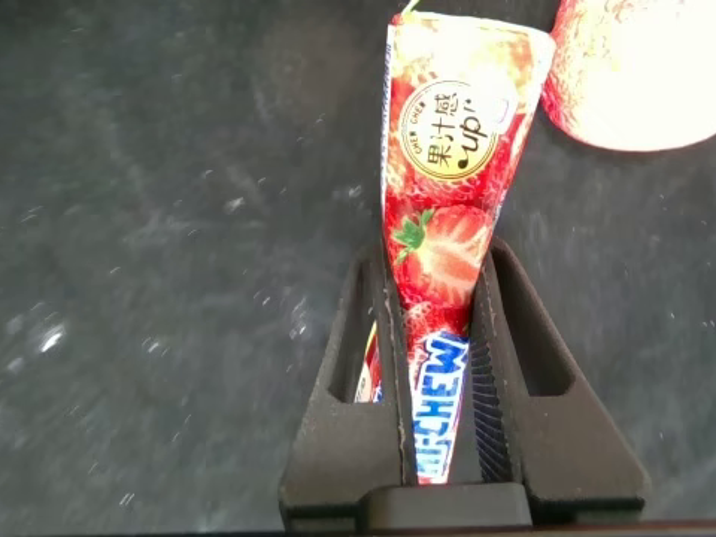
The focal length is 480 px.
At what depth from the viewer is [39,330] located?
0.475 ft

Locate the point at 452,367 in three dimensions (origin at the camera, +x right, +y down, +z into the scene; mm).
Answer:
(22, 22, 107)

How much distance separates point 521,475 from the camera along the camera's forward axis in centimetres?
6.6

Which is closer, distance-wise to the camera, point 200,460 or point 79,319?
point 79,319

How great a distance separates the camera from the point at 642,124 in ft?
0.472

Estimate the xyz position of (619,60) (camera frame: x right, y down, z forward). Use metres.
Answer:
(0.075, -0.060, 0.132)

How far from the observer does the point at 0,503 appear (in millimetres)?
152

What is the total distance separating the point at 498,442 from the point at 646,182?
176 mm

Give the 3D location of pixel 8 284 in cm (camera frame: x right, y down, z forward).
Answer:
(-9.7, 0.4, 14.0)

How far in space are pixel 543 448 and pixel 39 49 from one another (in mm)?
151

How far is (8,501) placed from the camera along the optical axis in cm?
15.2

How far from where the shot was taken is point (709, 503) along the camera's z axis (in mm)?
270

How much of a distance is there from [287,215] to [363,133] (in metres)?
0.037

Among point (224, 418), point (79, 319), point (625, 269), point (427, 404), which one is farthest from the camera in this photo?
point (625, 269)

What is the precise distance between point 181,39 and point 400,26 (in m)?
0.086

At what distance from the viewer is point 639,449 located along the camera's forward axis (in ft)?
0.786

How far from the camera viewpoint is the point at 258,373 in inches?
6.61

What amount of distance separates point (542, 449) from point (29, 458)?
155mm

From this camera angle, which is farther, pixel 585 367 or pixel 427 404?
pixel 585 367

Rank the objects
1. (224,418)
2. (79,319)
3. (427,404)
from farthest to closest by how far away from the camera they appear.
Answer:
1. (224,418)
2. (79,319)
3. (427,404)

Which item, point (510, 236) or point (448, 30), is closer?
point (448, 30)

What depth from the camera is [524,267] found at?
0.192 meters

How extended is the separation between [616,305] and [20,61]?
0.233m
